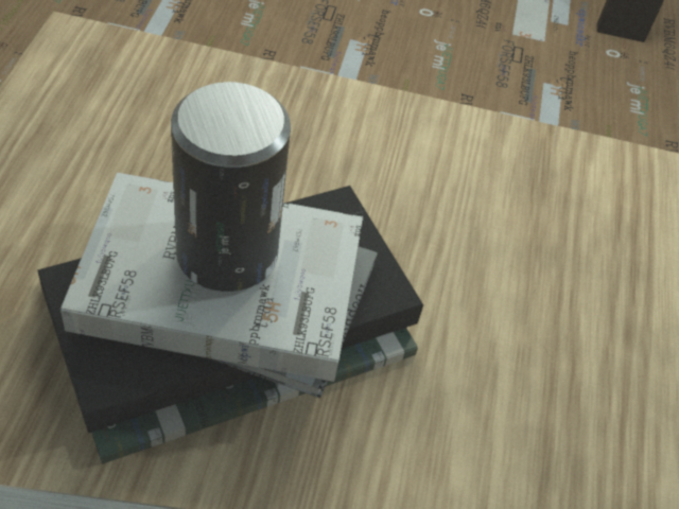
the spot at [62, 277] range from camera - 60.9 centimetres
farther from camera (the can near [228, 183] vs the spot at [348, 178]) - the spot at [348, 178]
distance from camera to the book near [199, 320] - 55.8 centimetres
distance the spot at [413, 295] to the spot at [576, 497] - 16.9 centimetres
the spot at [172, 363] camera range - 57.8 centimetres
